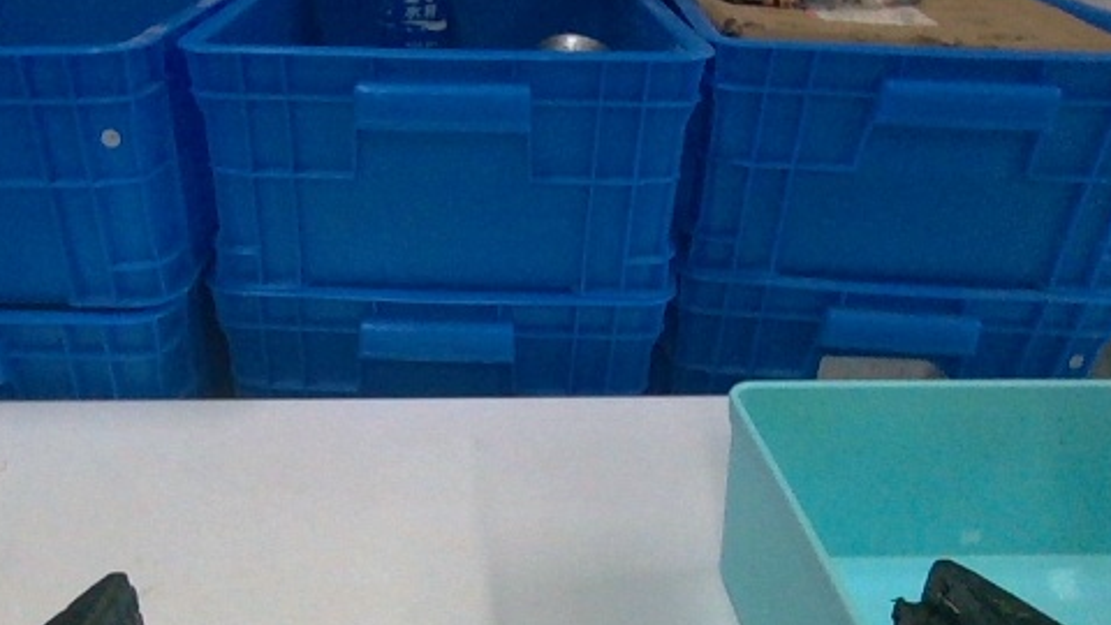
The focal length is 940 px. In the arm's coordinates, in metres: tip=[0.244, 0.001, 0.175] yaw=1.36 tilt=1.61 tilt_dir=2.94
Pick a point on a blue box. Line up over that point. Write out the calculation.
Blue box: at (799, 538)
Going straight down, the gripper lands: below the picture
Offset right in the picture ≈ 0.119 m
Offset up in the picture ≈ 0.194 m
Picture right, in the arm's axes = (cos(yaw), sin(yaw)) = (cos(1.36), sin(1.36)) = (0.209, 0.978)
Picture up, in the arm's axes = (-sin(yaw), cos(yaw)) = (-0.978, 0.209)
Move = offset right * picture right + offset up * picture up = 0.119 * (0.209, 0.978) + 0.194 * (-0.978, 0.209) = (-0.165, 0.157) m
Target = tip + move = (0.244, 0.001) + (-0.165, 0.157) = (0.079, 0.158) m
Distance to move = sqrt((-0.165)^2 + 0.157^2) = 0.228 m
Lined up already (within 0.02 m)? 0.228 >= 0.02, so no
